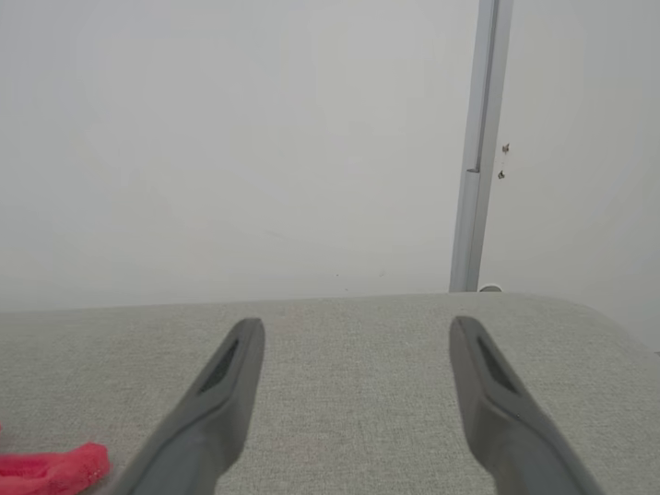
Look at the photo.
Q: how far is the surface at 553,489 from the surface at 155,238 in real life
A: 60.2 cm
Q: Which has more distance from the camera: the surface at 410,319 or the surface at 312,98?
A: The surface at 312,98
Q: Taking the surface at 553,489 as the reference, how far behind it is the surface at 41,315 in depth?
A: 40.1 cm
